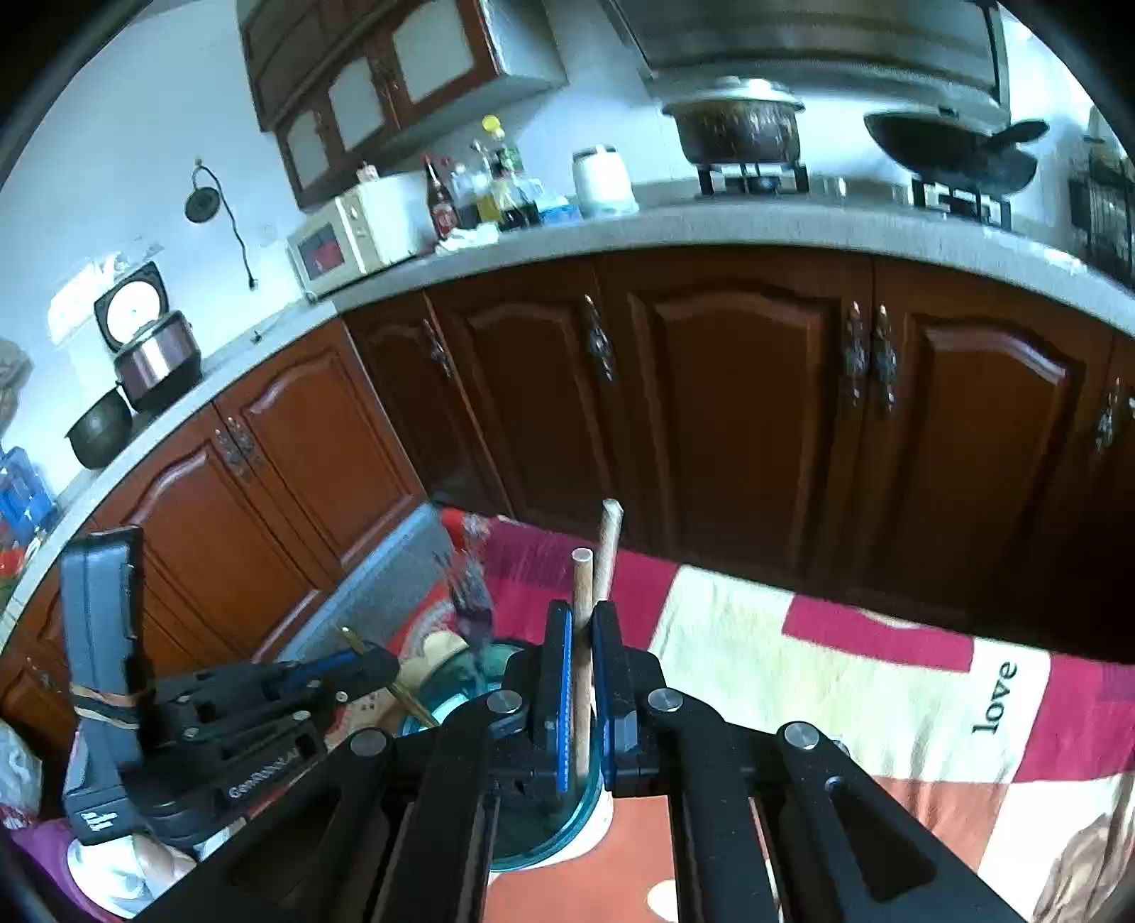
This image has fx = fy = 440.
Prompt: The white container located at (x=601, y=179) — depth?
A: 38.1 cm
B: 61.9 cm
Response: B

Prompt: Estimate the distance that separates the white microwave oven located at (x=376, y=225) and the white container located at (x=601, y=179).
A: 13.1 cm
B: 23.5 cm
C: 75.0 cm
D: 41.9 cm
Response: C

